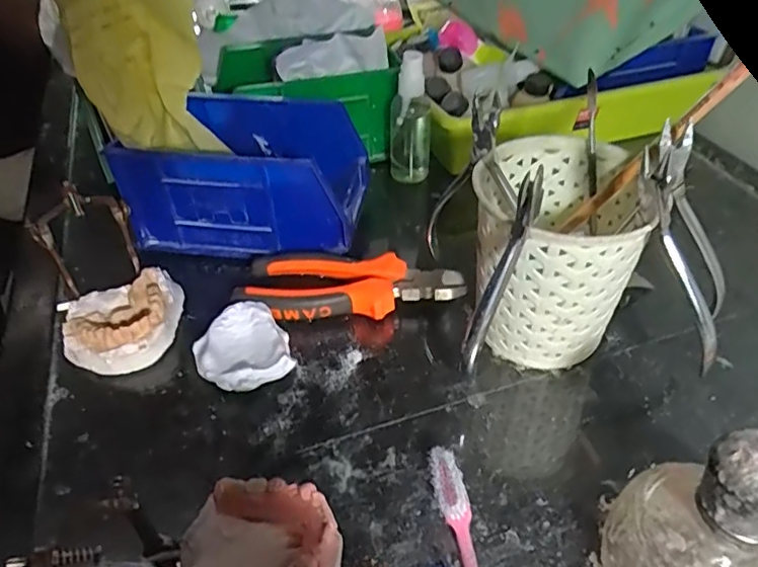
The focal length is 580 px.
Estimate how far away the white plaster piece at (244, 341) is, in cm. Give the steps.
Edges: (196, 368), (286, 332)
True size across the line of sight ≈ 6.1 cm
Apparent size = √((286 − 196)² + (368 − 332)²) = 97 px
Depth = focal length × true size ÷ apparent size = 580 × 6.1 ÷ 97 = 36.5 cm
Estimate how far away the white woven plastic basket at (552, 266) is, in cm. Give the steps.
Edges: (562, 135), (562, 369)
True size across the line of sight ≈ 14.4 cm
Apparent size = 369 − 135 = 234 px
Depth = focal length × true size ÷ apparent size = 580 × 14.4 ÷ 234 = 35.7 cm
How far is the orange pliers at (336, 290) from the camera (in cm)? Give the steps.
Edges: (234, 293), (467, 285)
True size across the line of sight ≈ 16.3 cm
Apparent size = √((467 − 234)² + (293 − 285)²) = 233 px
Depth = focal length × true size ÷ apparent size = 580 × 16.3 ÷ 233 = 40.6 cm
